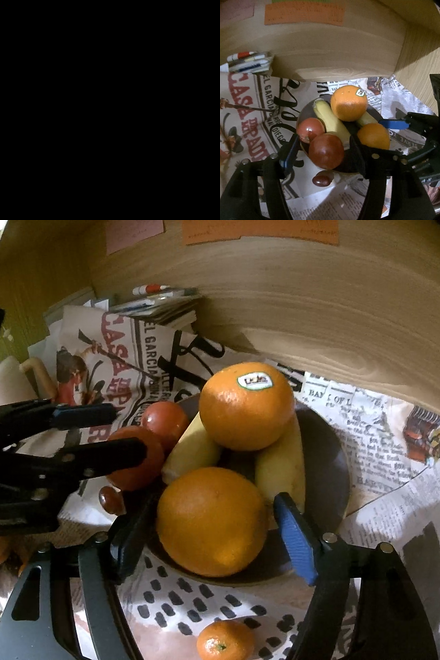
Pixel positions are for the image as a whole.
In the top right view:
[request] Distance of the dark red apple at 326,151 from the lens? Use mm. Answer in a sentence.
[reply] The camera is separated from the dark red apple at 326,151 by 117 mm.
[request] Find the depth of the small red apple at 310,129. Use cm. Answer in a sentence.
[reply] The small red apple at 310,129 has a depth from the camera of 15.5 cm.
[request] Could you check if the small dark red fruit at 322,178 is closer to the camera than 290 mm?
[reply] Yes
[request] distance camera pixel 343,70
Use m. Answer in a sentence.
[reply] The z-distance from the camera to pixel 343,70 is 0.324 m.
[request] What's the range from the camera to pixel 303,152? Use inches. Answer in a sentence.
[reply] From where the picture was taken, pixel 303,152 is about 6.5 in away.
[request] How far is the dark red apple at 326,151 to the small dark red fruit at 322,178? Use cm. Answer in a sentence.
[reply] The distance of the dark red apple at 326,151 from the small dark red fruit at 322,178 is about 5.0 cm.
